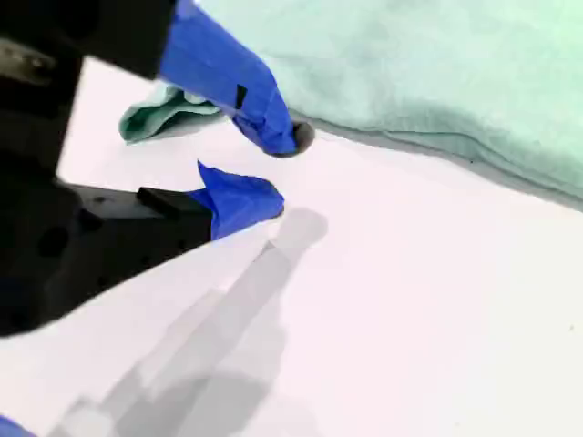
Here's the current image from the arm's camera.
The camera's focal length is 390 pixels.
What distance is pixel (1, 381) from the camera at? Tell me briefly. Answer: The estimated depth of pixel (1, 381) from the camera is 0.173 m.
